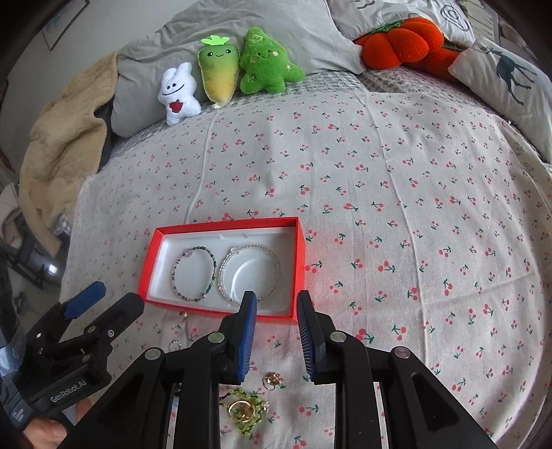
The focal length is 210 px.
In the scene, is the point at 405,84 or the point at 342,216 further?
the point at 405,84

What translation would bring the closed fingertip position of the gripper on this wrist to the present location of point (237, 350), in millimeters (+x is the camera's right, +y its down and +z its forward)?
(-16, 5, -56)

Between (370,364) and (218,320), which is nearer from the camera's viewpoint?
(370,364)

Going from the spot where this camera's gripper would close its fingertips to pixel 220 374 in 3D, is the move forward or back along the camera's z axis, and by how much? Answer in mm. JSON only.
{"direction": "back", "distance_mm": 65}

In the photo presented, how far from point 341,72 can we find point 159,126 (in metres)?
0.599

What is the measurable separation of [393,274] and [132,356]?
1.130ft

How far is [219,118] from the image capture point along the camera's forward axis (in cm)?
36.3

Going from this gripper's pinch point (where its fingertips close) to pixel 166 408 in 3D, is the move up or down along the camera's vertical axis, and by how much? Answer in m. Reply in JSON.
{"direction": "down", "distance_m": 0.019}

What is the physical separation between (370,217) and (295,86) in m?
0.431

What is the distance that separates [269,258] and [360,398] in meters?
0.165

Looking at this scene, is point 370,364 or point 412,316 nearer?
point 370,364

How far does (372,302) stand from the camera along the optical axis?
0.626 ft

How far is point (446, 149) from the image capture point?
23.7cm

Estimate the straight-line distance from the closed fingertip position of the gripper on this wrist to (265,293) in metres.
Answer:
0.065

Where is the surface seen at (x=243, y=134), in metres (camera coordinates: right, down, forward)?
(-0.059, -0.188, 0.332)

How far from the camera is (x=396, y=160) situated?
0.264 metres

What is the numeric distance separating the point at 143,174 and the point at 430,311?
1.757ft

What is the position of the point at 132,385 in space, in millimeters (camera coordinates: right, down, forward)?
(-51, 50, 49)

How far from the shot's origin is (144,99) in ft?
1.545

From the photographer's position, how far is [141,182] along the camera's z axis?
37.5 centimetres

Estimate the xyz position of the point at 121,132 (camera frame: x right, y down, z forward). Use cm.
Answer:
(-59.7, -42.6, 57.2)

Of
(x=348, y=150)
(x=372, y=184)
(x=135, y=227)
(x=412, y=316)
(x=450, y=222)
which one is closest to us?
(x=412, y=316)

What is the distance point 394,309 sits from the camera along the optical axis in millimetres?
179

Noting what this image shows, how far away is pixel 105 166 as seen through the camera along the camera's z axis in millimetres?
594

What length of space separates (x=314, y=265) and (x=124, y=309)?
187mm

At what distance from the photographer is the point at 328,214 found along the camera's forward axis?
24.4cm

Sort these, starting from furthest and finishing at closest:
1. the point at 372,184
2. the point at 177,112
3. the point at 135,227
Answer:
the point at 177,112
the point at 135,227
the point at 372,184
